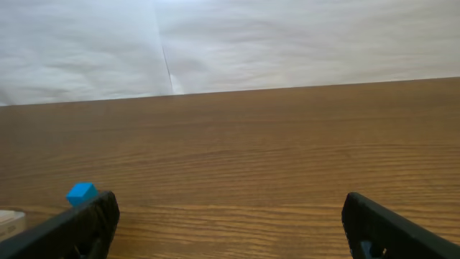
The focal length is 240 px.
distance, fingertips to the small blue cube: 0.32 m
